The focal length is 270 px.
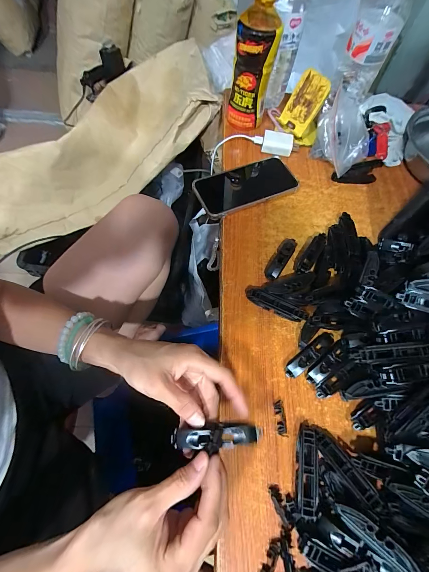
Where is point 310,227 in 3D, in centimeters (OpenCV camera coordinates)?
(15.3, -9.3, 43.0)

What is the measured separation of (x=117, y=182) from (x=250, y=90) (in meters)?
0.42

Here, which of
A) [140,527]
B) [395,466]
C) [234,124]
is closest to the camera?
[140,527]

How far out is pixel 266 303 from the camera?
0.35 meters

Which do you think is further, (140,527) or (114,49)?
(114,49)

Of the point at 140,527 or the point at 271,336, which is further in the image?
the point at 271,336

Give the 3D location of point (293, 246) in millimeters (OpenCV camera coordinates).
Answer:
(117, -58, 395)

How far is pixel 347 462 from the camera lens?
0.907 feet

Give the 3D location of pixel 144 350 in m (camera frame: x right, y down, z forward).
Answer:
(-0.066, 0.061, 0.253)

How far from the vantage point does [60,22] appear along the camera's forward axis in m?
1.03

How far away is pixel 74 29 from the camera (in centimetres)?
100.5

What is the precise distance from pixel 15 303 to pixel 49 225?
493mm

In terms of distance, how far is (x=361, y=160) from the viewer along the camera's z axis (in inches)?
18.80

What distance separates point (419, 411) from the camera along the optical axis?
269 millimetres

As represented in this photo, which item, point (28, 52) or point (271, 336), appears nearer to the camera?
point (271, 336)

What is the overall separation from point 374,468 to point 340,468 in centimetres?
3.1

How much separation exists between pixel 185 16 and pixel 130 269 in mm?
1133

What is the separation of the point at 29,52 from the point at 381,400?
7.778 ft

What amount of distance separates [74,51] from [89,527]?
1.48 m

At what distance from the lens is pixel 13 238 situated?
0.69 metres

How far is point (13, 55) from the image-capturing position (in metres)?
1.56

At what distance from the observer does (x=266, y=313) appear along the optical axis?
1.189 ft

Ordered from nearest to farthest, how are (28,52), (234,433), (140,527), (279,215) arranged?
(140,527), (234,433), (279,215), (28,52)
